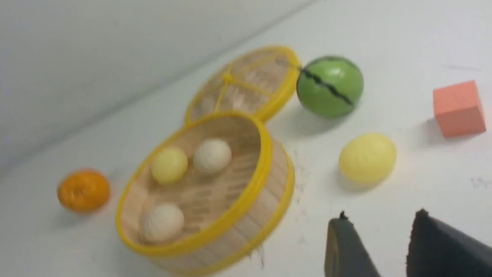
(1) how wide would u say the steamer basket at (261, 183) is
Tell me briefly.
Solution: roughly 18.3 cm
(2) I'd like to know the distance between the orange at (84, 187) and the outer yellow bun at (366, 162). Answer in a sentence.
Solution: My estimate is 44.0 cm.
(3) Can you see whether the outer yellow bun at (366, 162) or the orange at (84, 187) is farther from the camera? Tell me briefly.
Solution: Probably the orange.
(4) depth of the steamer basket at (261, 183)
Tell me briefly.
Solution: 37.3 cm.
